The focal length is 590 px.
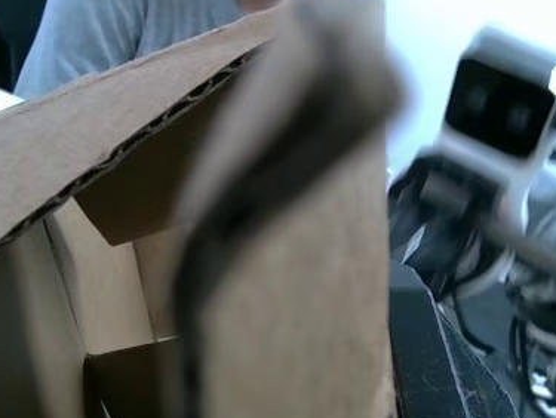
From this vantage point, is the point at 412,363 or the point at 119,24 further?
the point at 119,24

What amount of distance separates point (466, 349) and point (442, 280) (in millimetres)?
191

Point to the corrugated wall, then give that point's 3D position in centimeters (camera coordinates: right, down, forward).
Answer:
[276,313], at (0.0, 1.4, 7.8)

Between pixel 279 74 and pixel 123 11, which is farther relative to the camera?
pixel 123 11

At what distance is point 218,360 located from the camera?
7.1 centimetres

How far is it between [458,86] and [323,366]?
7.17 inches

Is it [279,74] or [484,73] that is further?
[484,73]

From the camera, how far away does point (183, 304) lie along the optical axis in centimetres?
7.3

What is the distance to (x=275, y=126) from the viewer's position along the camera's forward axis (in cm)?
8.2

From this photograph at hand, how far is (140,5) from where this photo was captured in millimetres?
830

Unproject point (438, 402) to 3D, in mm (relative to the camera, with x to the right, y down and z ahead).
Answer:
(22, 27, 81)

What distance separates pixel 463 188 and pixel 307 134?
0.601 feet

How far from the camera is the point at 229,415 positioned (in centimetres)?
6.8

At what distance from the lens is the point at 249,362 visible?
74 millimetres

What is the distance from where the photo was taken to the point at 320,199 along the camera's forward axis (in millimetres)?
84

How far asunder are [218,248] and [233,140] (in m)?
0.02

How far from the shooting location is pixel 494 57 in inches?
8.83

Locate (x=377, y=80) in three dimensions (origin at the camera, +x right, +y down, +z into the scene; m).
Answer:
(0.013, -0.017, 0.077)
